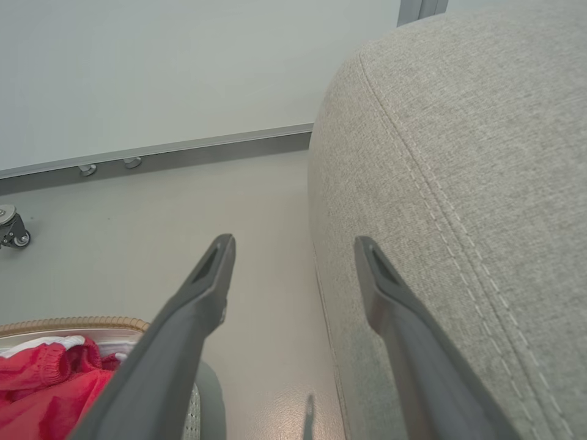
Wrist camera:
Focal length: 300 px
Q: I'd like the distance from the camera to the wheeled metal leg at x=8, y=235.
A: 51.5 centimetres
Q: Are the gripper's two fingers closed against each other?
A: No, the two fingers are apart with a gap between them.
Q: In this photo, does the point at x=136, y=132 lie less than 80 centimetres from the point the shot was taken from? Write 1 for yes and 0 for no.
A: 1
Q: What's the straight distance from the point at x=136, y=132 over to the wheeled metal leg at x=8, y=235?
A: 29.9 centimetres
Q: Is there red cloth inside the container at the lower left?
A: Yes, there is.
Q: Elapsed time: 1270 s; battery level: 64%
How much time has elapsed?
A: 1270 s
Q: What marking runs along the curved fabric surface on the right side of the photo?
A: A line of stitching runs along a seam in the fabric.
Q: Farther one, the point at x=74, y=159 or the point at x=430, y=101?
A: the point at x=74, y=159
